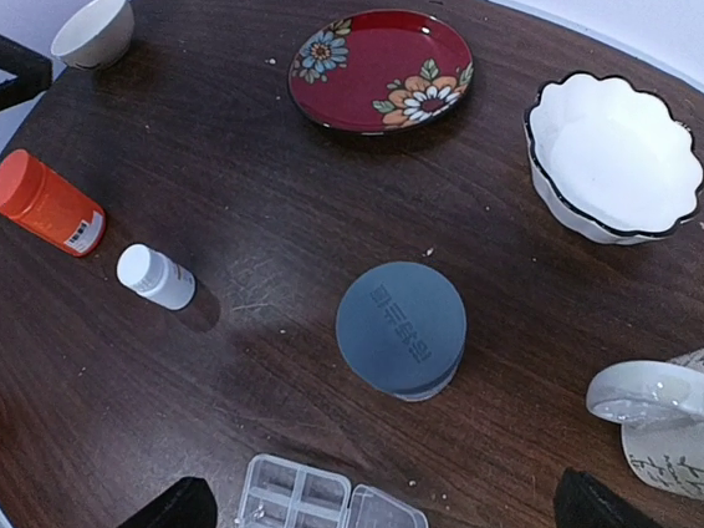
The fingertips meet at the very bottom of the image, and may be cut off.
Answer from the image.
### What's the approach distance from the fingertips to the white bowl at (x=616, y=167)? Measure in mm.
229 mm or so.

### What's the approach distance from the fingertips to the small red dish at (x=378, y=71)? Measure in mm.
317 mm or so.

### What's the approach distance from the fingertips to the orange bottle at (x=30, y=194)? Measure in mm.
180 mm or so.

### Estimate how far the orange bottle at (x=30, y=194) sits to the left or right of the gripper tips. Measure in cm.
26 cm left, approximately.

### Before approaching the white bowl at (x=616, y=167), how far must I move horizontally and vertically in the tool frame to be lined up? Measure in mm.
You'd move 180 mm right and 53 mm up.

